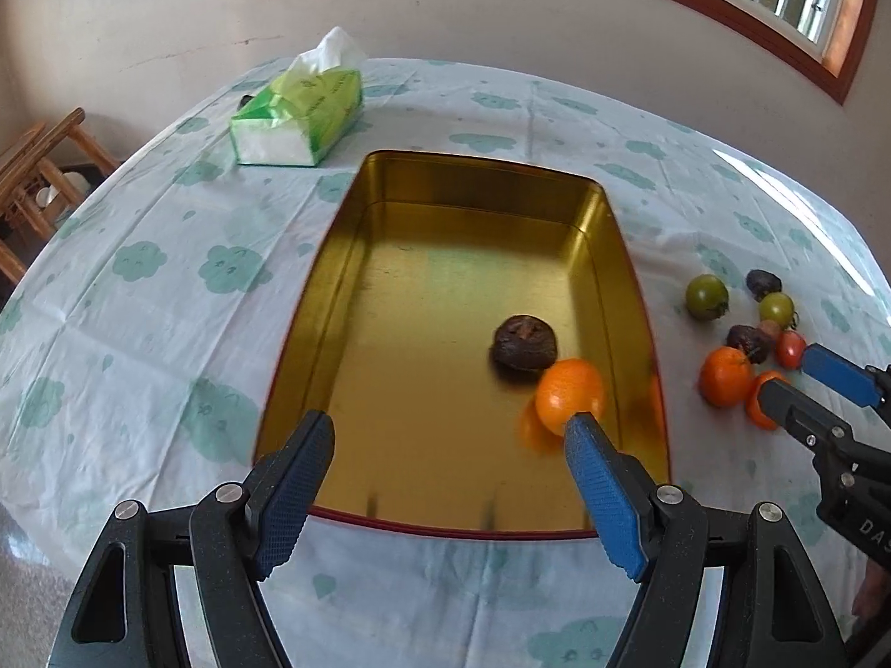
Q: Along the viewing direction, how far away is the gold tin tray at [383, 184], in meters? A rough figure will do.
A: 0.28 m
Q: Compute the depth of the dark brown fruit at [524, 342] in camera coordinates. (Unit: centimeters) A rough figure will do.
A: 20 cm
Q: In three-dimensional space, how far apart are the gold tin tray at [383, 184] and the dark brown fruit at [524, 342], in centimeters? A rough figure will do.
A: 16 cm
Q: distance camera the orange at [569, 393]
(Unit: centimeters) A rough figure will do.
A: 18 cm
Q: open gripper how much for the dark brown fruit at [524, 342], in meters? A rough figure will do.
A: 0.04 m
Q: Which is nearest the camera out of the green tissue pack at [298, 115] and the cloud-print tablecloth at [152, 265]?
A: The cloud-print tablecloth
